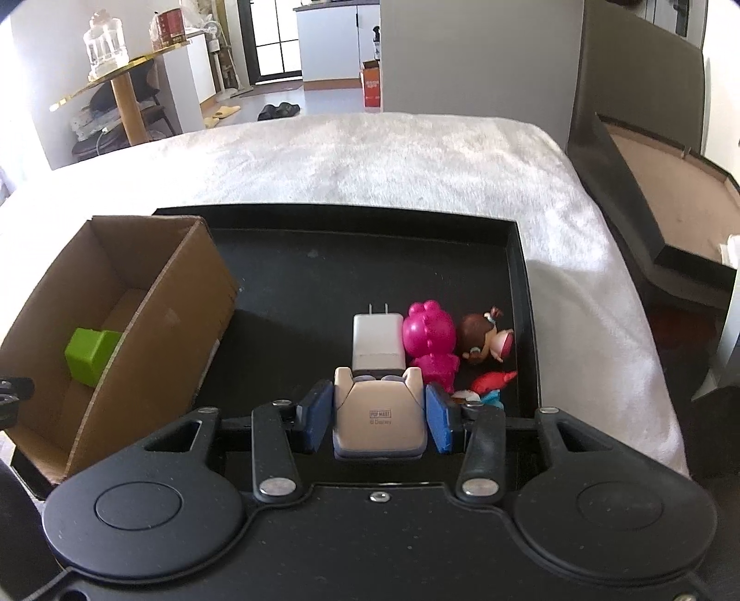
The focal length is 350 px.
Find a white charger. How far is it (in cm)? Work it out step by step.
Location: (377, 340)
Edges: (353, 339), (402, 338)
Size in pixels = sqrt((402 - 353)^2 + (339 - 338)^2) = 49 px
True size: about 3.2 cm
Depth = focal length * true size / size in pixels = 350 * 3.2 / 49 = 22.9 cm
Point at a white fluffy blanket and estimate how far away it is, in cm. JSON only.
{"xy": [370, 162], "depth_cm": 44.9}
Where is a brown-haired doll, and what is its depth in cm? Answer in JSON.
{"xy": [486, 342], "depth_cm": 21.7}
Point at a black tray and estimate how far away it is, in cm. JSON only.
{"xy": [370, 259], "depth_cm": 29.9}
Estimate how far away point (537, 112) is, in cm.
123.2
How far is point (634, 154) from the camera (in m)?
0.403
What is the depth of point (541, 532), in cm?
4.2
